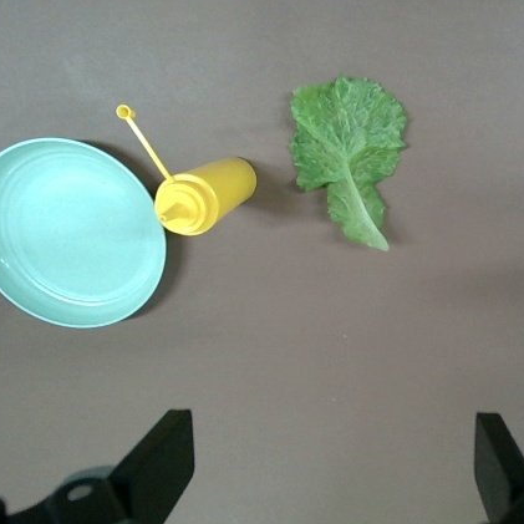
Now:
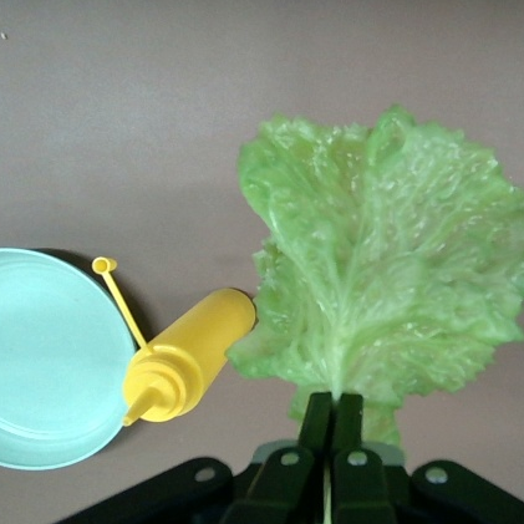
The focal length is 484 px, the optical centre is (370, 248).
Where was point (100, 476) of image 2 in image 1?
[144, 335]
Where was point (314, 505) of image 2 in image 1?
on the gripper
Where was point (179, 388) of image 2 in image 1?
[200, 205]
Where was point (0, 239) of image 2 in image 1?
[32, 137]
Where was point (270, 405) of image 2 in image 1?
[279, 259]
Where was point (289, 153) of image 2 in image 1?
moved
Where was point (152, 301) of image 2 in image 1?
hidden
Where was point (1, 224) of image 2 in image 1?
[31, 123]
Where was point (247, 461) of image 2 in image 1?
[265, 310]
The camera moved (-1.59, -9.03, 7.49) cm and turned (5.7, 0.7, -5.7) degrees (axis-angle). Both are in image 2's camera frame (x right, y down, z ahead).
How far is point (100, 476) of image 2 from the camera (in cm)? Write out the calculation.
Same point in image 1: (144, 335)
Lens distortion: small
Corrected for the turn = (144, 335) rotated by (-5.7, -0.7, 5.7) degrees = (122, 362)
Disparity in y = 362 − 476 = -114 px
Pixels from centre = 362 − 248 = 114 px
Depth = (focal length × move down − pixels from centre × move ahead) / disparity = (484 × (-9.03) − 114 × 7.49) / (-114) = (-4370.52 − 853.86) / (-114) = -5224.38 / (-114) = 45.8 cm
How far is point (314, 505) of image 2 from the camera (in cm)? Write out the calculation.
Same point in image 1: it moves with the camera, so can't triangulate
Depth by eye ≈ 12.3 cm
